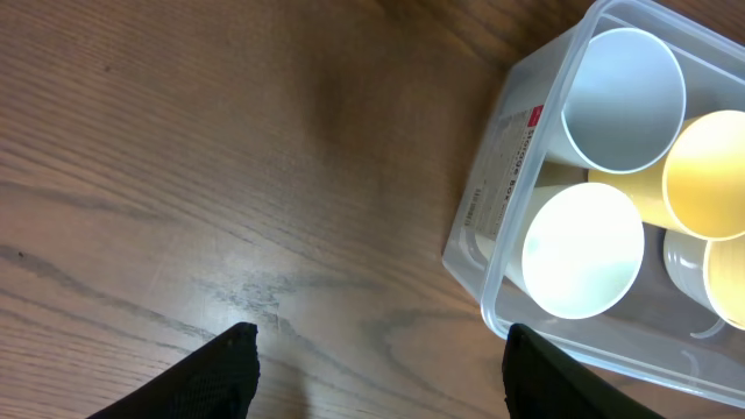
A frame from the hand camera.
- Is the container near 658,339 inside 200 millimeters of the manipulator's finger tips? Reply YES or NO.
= NO
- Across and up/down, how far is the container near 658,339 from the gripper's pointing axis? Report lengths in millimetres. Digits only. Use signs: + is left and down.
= -248, 172
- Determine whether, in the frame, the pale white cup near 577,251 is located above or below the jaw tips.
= above
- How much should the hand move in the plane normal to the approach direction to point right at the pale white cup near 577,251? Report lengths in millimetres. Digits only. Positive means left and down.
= -116, 42
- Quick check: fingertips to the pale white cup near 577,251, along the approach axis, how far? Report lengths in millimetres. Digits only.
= 111
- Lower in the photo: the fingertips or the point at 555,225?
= the fingertips
